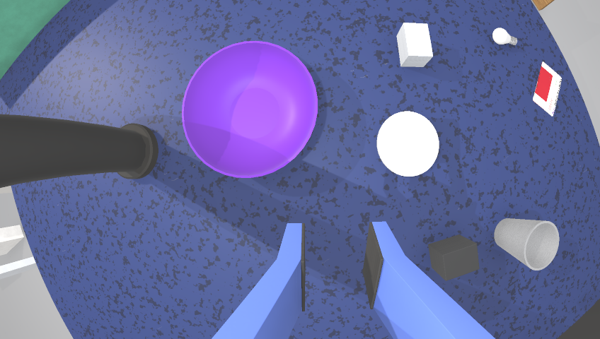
Seen from the camera, of the block at (453, 256) and the bowl at (250, 109) the further one is the bowl.
The distance from the camera to the bulb at (503, 37) is 36.4 cm.
The cup at (537, 244) lies at roughly 33.1 cm from the camera.
